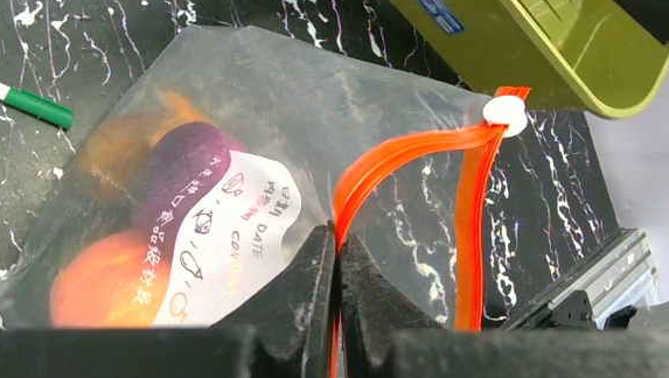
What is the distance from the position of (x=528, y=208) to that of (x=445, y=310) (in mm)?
189

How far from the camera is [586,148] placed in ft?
2.339

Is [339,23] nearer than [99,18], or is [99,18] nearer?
[99,18]

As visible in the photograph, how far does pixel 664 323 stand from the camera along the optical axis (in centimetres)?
43.4

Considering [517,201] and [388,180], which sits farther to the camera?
[517,201]

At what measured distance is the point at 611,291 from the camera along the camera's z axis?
0.704 metres

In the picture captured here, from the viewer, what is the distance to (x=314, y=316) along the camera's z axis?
85 millimetres

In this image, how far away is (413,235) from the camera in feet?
1.689

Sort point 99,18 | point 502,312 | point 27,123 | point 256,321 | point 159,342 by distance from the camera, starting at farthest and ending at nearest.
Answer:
1. point 502,312
2. point 99,18
3. point 27,123
4. point 256,321
5. point 159,342

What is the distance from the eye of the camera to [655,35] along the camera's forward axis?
21.7 cm

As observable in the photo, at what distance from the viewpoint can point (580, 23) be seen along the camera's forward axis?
53.8 cm

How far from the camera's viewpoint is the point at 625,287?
723mm

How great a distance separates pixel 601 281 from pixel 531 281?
15.4cm

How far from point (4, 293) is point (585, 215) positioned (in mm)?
670

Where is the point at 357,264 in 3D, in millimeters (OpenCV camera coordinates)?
(5, 16, 111)

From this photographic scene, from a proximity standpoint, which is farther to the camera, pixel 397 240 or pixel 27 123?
pixel 397 240

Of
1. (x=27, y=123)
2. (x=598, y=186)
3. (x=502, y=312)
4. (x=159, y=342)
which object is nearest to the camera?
(x=159, y=342)

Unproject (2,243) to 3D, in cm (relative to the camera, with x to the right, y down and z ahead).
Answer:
(-21.1, 3.5, 32.4)

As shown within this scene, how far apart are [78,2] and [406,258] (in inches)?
14.15

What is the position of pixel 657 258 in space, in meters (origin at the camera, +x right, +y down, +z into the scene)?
(0.495, 0.106, 0.758)

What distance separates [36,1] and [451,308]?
455 mm

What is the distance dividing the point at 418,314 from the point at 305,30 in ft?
1.383

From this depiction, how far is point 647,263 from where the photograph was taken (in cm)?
76.5
